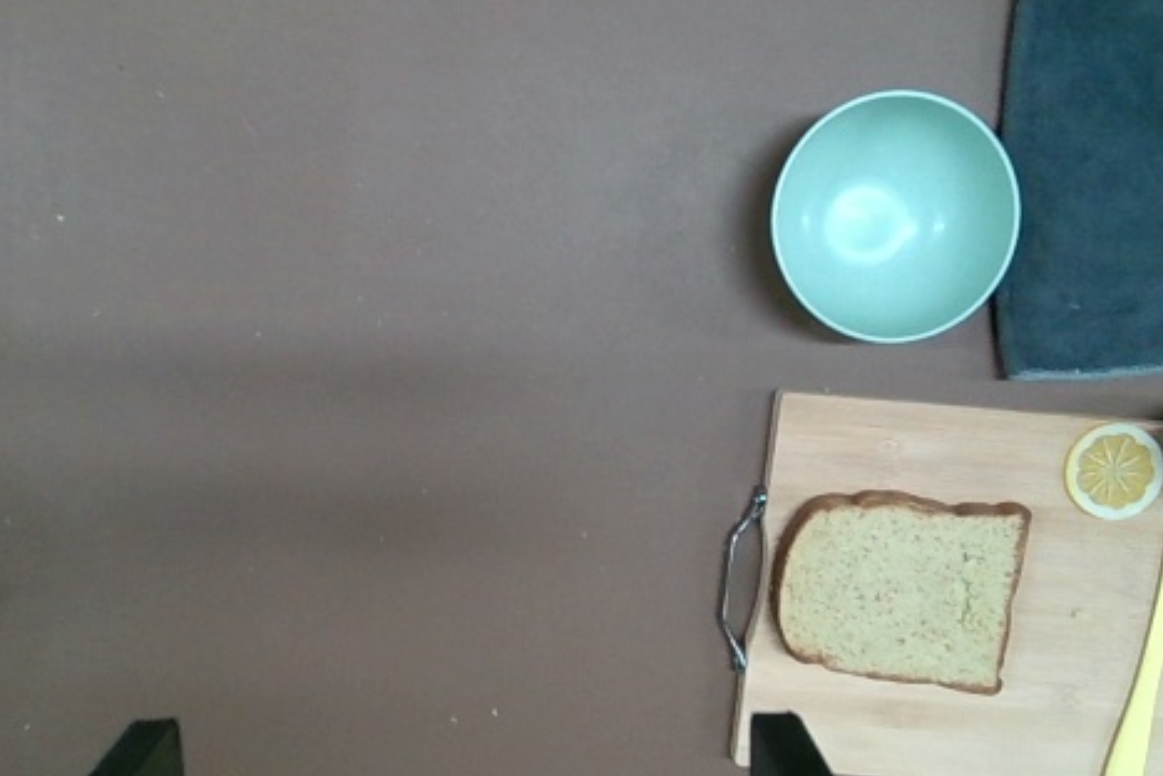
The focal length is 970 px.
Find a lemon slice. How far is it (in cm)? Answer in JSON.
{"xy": [1114, 468], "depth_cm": 56.9}
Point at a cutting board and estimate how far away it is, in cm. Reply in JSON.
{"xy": [1037, 734], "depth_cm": 59.5}
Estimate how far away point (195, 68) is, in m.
0.557
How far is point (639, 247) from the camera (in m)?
0.567
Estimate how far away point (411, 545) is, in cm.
59.2
